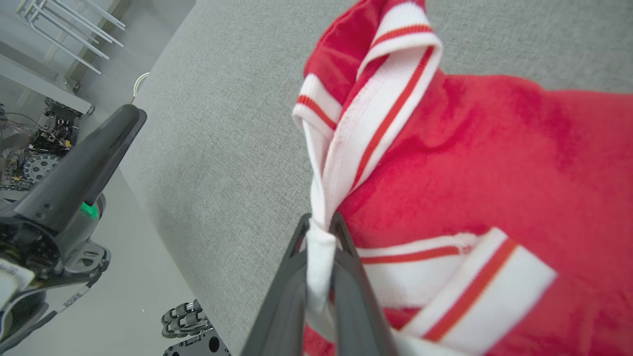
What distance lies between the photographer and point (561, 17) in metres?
0.128

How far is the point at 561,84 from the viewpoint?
118mm

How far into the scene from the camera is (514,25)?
134mm

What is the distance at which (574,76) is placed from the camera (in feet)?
0.379

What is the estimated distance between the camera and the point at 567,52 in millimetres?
121
